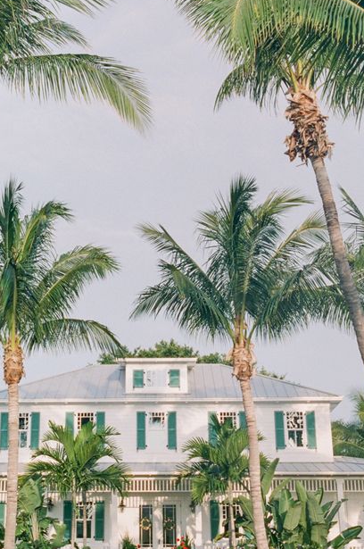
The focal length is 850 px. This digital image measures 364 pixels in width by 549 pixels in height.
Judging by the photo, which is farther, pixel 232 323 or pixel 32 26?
pixel 232 323

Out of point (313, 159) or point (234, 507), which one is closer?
point (313, 159)

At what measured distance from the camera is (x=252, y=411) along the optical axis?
68.4 ft

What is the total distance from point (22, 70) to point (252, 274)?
320 inches

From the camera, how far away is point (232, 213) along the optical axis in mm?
21059

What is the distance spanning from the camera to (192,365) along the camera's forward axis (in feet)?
104

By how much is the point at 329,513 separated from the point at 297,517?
111cm

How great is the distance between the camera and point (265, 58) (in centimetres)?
1283

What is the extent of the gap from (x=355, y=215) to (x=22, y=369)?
29.9 feet

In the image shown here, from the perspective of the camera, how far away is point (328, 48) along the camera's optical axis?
9092 millimetres

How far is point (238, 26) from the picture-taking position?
7667mm

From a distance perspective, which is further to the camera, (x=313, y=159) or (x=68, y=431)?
(x=68, y=431)

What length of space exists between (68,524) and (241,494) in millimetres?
5940

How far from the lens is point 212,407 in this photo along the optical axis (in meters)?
30.2

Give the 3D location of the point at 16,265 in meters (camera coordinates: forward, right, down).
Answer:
(20.22, -3.94, -0.21)

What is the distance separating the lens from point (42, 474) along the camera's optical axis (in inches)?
964

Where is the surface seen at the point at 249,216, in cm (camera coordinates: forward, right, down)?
(2114, 167, -144)

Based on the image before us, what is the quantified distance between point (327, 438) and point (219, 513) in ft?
14.9

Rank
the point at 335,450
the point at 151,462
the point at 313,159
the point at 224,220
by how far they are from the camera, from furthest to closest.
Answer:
1. the point at 335,450
2. the point at 151,462
3. the point at 224,220
4. the point at 313,159

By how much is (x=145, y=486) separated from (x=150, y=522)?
2.05 metres

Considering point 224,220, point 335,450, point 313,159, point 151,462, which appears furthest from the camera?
point 335,450

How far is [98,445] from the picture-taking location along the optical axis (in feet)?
77.1

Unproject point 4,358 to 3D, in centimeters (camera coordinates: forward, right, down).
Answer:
(2158, -448, 210)
